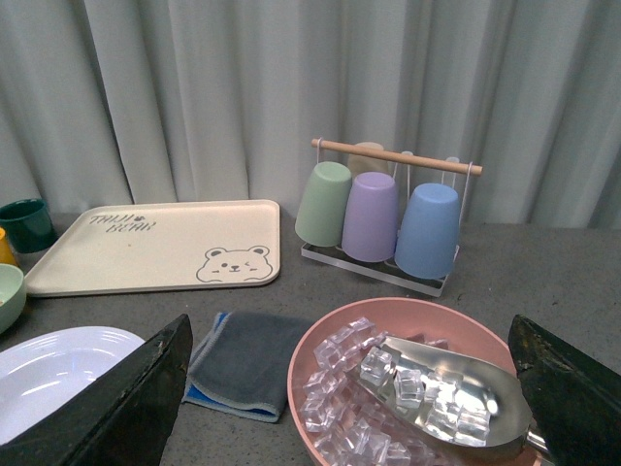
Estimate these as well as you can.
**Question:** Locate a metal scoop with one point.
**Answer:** (x=446, y=388)

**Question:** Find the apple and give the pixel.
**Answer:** I'd need a view that shows the apple, and this one doesn't.

